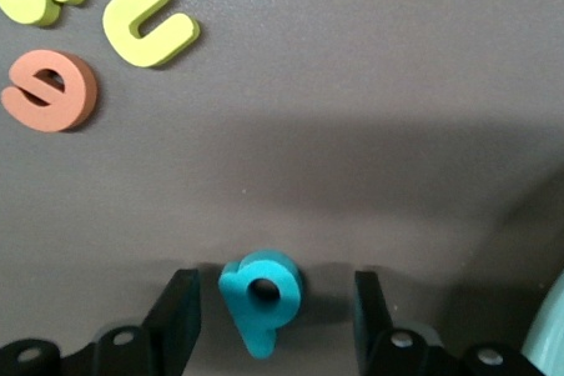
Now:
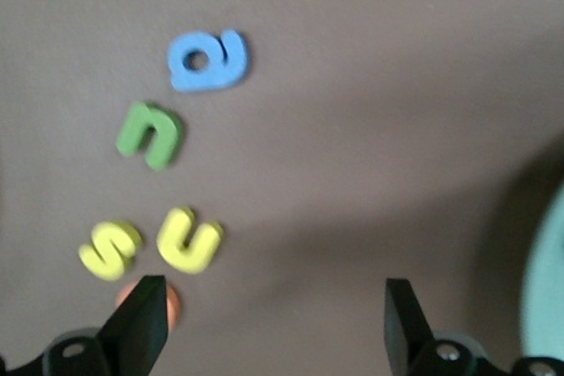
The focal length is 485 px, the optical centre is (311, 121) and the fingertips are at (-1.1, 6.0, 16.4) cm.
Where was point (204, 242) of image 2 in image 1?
[168, 38]
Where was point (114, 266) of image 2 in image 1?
[32, 7]
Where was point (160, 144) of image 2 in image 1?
out of view
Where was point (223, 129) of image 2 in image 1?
out of view
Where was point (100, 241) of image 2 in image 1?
out of view
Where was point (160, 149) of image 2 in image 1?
out of view
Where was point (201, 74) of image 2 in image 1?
out of view
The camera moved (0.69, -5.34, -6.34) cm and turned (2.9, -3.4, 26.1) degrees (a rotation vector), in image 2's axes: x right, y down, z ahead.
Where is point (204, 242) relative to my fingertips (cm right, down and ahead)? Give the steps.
Match in image 1: (168, 38)
Lens distortion: small
Without the rotation = (168, 38) rotated by (-2.9, 3.4, -26.1) degrees = (182, 127)
Parallax in y = 127 - 242 = -115 px
Pixels from centre = 127 - 121 = 6 px
Depth = (focal length * move down - pixels from centre * move ahead) / parallax = (485 * (-5.34) - 6 * (-6.34)) / (-115) = (-2589.9 - (-38.04)) / (-115) = -2551.86 / (-115) = 22.2 cm
Right of the camera = (x - centre x) * depth / focal length = (204 - 311) * 22.2 / 485 = -4.9 cm
Down from the camera = (y - centre y) * depth / focal length = (242 - 121) * 22.2 / 485 = 5.5 cm
From the fingertips = (right, down, depth) - fingertips = (-4.9, 5.5, 22.2) - (-1.1, 6.0, 16.4) = (-3.8, -0.5, 5.8) cm
Is that point where the fingertips would close? no
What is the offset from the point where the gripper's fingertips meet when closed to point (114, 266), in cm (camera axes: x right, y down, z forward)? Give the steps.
Match in image 1: (32, 7)
Lens distortion: small
Without the rotation = (32, 7) rotated by (-2.9, 3.4, -26.1) degrees = (54, 158)
Parallax in y = 158 - 266 = -108 px
Pixels from centre = 158 - 121 = 37 px
Depth = (focal length * move down - pixels from centre * move ahead) / parallax = (485 * (-5.34) - 37 * (-6.34)) / (-108) = (-2589.9 - (-234.58)) / (-108) = -2355.32 / (-108) = 21.8 cm
Right of the camera = (x - centre x) * depth / focal length = (114 - 311) * 21.8 / 485 = -8.9 cm
Down from the camera = (y - centre y) * depth / focal length = (266 - 121) * 21.8 / 485 = 6.5 cm
From the fingertips = (right, down, depth) - fingertips = (-8.9, 6.5, 21.8) - (-1.1, 6.0, 16.4) = (-7.8, 0.5, 5.4) cm
Is that point where the fingertips would close? no
